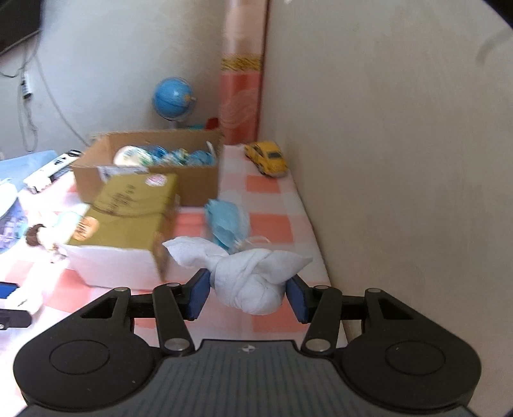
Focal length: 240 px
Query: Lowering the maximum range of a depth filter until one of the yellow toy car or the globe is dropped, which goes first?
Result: The globe.
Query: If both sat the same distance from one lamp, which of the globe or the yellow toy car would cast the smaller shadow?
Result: The yellow toy car.
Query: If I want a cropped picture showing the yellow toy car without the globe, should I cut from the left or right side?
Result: Left.
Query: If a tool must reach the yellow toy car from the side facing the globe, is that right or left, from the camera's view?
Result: Left.
